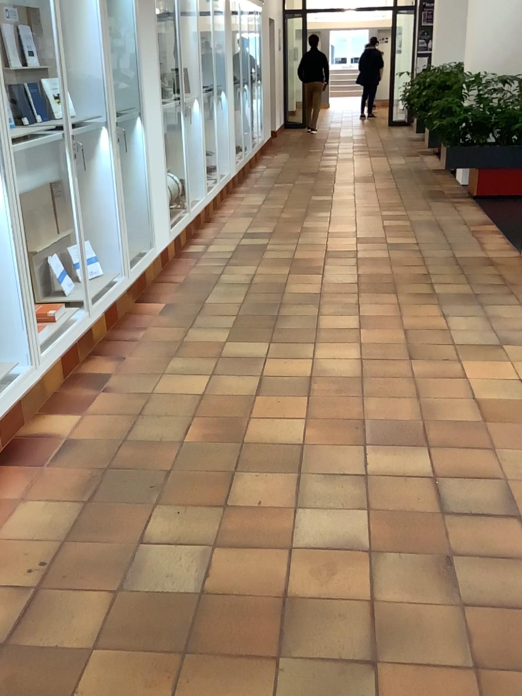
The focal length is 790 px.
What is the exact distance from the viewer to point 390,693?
1919 millimetres

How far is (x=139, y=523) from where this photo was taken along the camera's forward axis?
8.80ft

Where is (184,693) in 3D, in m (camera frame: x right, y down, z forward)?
(-0.19, 0.86, 1.94)

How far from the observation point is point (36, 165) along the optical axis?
4567 mm

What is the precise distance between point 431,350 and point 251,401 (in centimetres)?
113

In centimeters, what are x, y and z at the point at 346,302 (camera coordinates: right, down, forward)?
(54, -29, 499)

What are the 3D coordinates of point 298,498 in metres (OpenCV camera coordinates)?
(0.14, 0.54, 2.82)

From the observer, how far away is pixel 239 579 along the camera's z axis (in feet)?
7.80

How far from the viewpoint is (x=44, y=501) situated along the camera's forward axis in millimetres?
2829

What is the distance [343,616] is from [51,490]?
4.09 feet

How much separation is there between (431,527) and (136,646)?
41.7 inches

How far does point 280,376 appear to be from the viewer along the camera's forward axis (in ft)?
12.8

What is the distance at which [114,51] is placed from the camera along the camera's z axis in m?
4.81

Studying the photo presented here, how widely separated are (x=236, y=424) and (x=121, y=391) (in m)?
0.68

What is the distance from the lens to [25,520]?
8.91 ft

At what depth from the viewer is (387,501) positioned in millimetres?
2779

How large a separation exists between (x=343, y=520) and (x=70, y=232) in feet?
9.76
